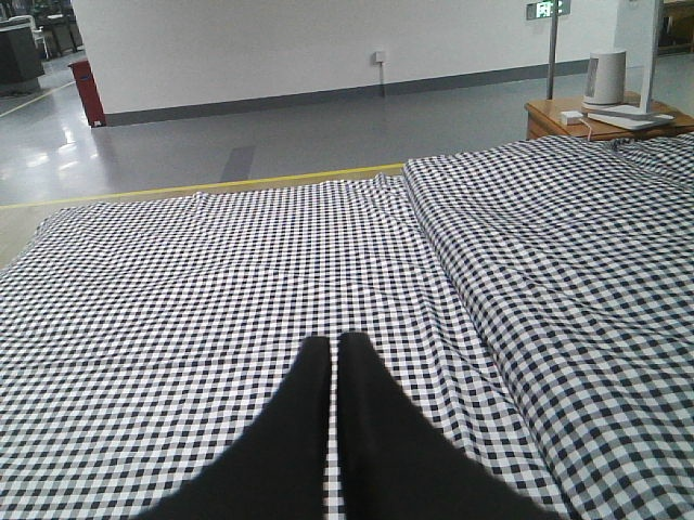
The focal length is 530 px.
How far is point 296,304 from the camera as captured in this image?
961 mm

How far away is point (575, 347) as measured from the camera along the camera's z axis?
669 millimetres

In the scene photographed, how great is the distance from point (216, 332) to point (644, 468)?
0.637 meters

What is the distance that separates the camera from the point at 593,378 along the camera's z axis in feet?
2.024

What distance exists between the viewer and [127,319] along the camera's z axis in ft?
3.235

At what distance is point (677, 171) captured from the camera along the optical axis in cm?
118.6

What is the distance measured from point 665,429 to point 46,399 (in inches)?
31.74

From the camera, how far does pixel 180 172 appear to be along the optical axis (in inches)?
132.50

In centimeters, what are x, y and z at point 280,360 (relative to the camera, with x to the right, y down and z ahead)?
(-8.2, 18.9, 82.7)

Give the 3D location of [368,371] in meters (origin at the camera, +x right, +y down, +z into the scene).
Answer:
(0.006, 0.025, 0.099)

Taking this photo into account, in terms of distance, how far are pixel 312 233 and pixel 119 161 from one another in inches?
116.11

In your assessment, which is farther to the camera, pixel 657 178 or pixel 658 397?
pixel 657 178

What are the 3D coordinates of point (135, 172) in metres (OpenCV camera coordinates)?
(-1.279, -0.412, 3.494)

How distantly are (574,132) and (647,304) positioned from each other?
1.071 m

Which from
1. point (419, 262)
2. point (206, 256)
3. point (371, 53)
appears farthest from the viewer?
point (371, 53)

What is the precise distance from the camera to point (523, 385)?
66.9 centimetres

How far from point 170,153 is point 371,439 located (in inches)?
154.38

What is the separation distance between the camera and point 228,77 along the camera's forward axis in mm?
4562

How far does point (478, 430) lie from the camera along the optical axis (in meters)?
0.669

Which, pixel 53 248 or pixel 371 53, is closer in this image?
pixel 53 248

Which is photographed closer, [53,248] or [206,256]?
[206,256]

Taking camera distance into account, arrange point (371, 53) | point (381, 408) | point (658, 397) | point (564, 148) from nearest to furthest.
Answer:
point (381, 408) < point (658, 397) < point (564, 148) < point (371, 53)

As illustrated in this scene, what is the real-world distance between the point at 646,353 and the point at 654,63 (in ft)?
4.395
